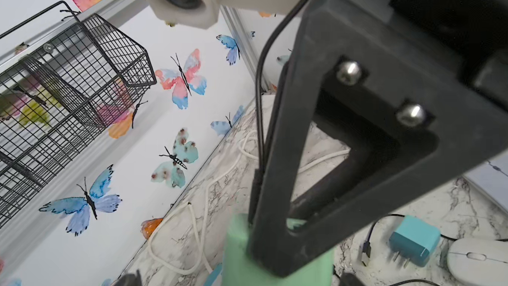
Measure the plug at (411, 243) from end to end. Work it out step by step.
Physical size ≈ 5.0 cm
Opposite edges: (403, 257), (425, 222)
Apparent size = √((425 - 403)² + (257 - 222)²) = 41 px
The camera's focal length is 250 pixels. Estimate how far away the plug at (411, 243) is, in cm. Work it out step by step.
Distance from the camera = focal length · physical size / apparent size = 250 · 5.0 / 41 = 30.5 cm
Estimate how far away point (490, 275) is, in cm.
26.2
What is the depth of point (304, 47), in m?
0.064
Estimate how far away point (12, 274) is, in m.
0.434
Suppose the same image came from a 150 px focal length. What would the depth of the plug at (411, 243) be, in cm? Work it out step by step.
Distance from the camera = focal length · physical size / apparent size = 150 · 5.0 / 41 = 18.3 cm
